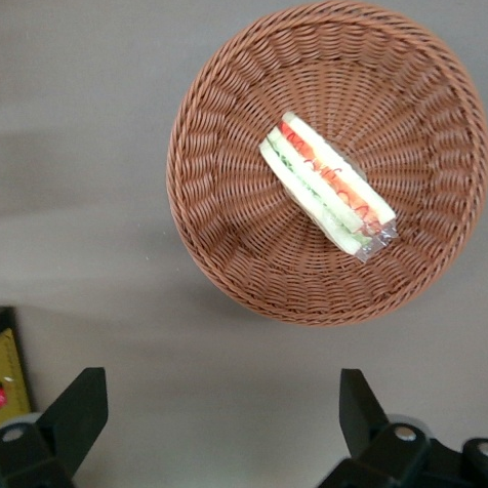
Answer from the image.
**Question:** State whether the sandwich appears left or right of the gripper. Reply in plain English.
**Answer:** I'd say right.

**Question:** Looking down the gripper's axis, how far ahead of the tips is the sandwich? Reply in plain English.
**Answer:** 7.0 in or so.

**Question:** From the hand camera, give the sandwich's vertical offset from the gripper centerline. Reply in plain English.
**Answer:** I'd say 3.0 in up.

